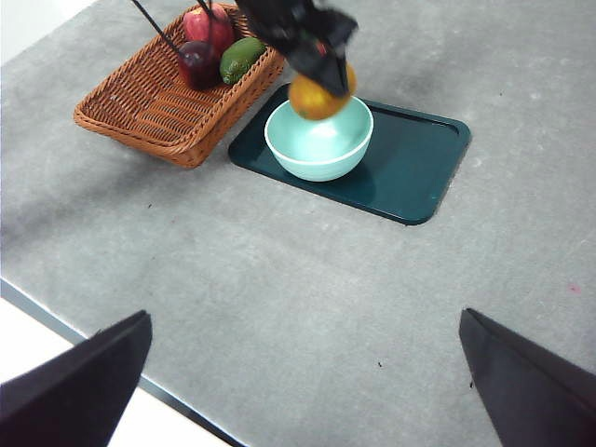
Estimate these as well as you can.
(1) how far is the bowl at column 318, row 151 in front of gripper along the direction its pointing
Tell me briefly.
Solution: Approx. 0.390 m.
(2) How far to the left or right of where the gripper is pointing is the bowl? Tell me briefly.
Solution: Just about 0.015 m to the right.
